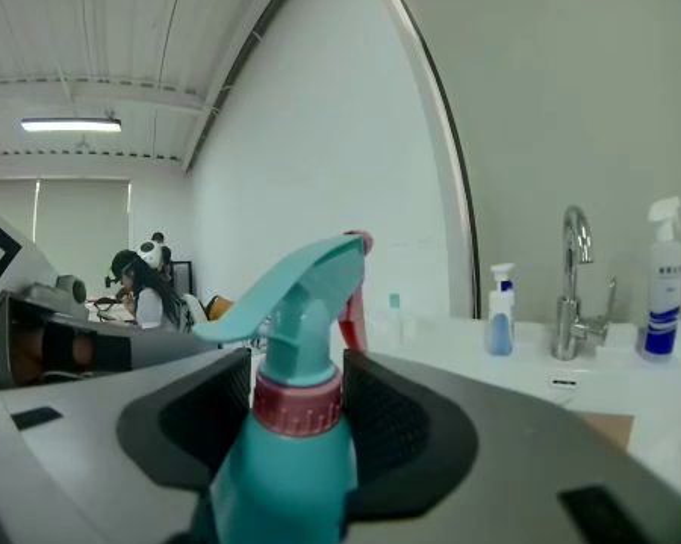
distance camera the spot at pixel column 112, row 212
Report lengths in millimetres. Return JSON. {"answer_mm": 2467}
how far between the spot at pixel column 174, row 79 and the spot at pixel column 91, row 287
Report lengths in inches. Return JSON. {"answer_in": 132.8}
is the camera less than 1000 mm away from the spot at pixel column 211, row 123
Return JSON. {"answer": false}
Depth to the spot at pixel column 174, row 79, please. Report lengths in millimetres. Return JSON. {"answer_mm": 1389}
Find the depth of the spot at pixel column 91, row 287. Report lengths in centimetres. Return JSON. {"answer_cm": 233.1}
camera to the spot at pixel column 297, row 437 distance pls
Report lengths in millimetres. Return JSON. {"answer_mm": 88}
